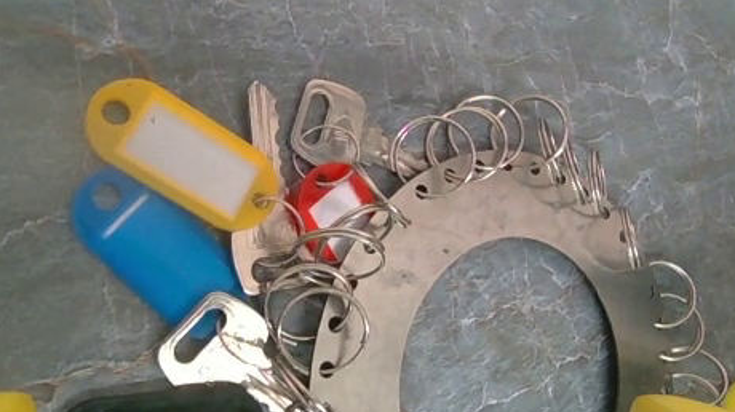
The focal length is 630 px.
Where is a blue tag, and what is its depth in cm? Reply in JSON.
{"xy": [144, 237], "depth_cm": 14.3}
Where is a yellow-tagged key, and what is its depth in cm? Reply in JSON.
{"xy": [150, 134], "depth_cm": 14.5}
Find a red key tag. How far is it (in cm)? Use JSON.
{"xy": [333, 189], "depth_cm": 16.6}
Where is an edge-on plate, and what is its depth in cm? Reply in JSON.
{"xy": [499, 206], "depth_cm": 19.0}
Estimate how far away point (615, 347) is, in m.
0.210
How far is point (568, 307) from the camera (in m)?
0.206
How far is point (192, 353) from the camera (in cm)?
14.9
